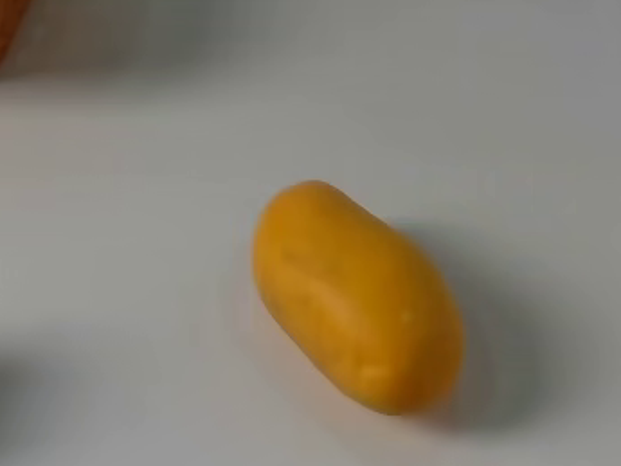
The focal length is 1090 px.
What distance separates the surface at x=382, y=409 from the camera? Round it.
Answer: 0.41 m
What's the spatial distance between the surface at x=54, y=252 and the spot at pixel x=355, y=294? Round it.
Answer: 0.16 m
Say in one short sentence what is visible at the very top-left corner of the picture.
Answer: It is the edge of a reddish-brown object that is mostly out of view.
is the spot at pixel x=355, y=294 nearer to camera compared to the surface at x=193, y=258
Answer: yes
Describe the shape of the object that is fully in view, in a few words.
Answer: Oblong with rounded ends
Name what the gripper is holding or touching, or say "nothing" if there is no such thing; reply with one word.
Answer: Nothing
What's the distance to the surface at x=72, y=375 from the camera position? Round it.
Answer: 0.46 m
